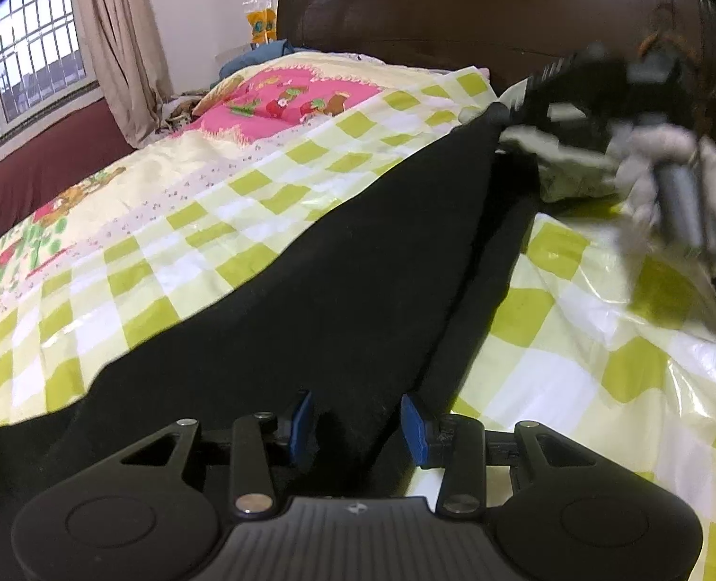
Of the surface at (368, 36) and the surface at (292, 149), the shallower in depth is the surface at (292, 149).
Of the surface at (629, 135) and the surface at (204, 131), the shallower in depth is the surface at (629, 135).
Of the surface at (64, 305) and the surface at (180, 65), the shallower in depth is the surface at (64, 305).
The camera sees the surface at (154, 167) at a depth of 683 millimetres.
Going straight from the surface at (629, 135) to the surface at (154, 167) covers 847 millimetres.
